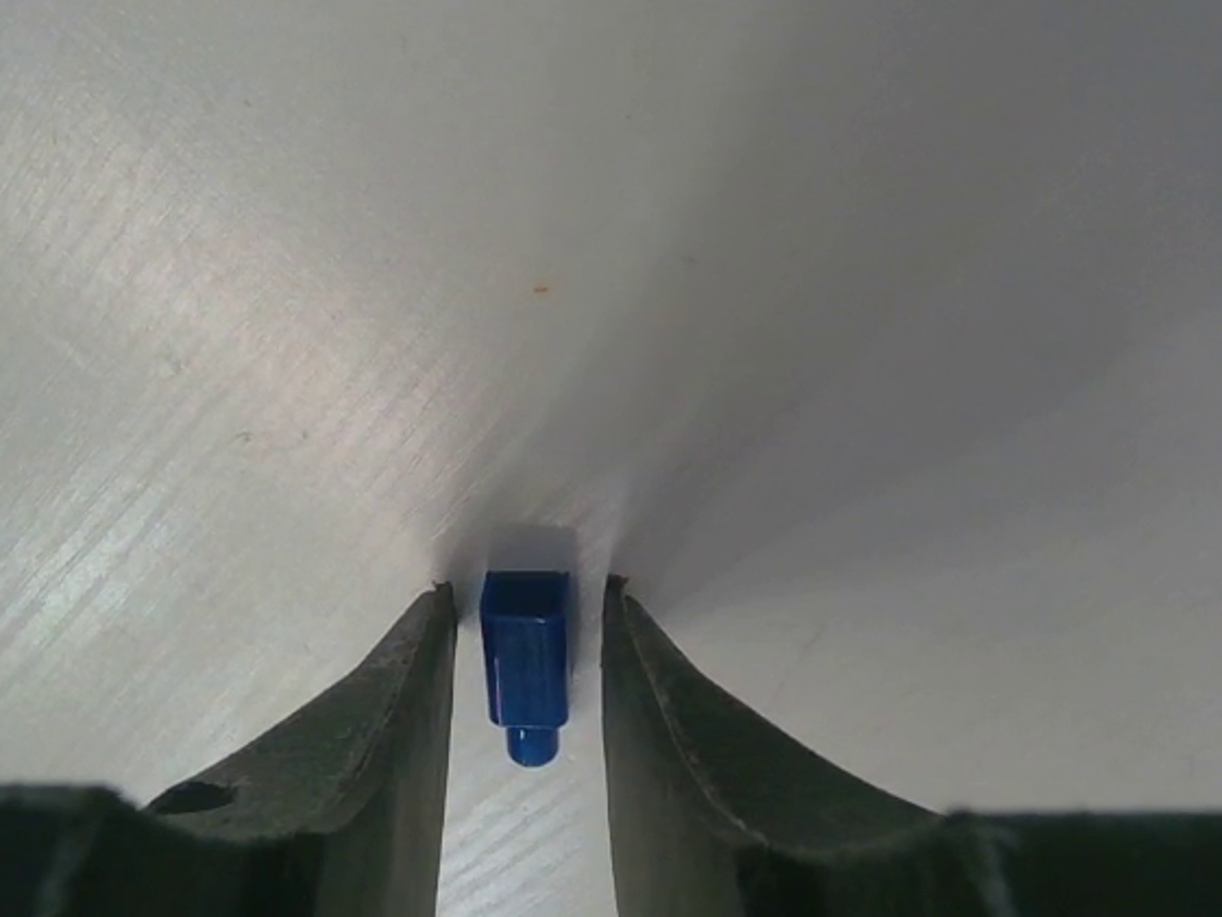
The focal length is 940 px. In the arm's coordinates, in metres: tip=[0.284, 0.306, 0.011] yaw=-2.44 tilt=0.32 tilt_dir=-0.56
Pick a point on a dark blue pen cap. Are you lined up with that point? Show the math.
Dark blue pen cap: at (526, 595)
Spot straight below the gripper: (527, 605)
Offset right in the picture ≈ 0.000 m
Offset up in the picture ≈ 0.005 m
Picture right, in the arm's axes = (cos(yaw), sin(yaw)) = (cos(-2.44), sin(-2.44)) = (-0.764, -0.645)
Picture up, in the arm's axes = (-sin(yaw), cos(yaw)) = (0.645, -0.764)
Move = offset right × picture right + offset up × picture up = 0.000 × (-0.764, -0.645) + 0.005 × (0.645, -0.764) = (0.003, -0.004) m
Target = tip + move = (0.284, 0.306) + (0.003, -0.004) = (0.287, 0.302) m
Length of the move = √(0.003² + (-0.004)²) = 0.005 m
Lined up (within 0.02 m)? 0.005 < 0.02, so yes
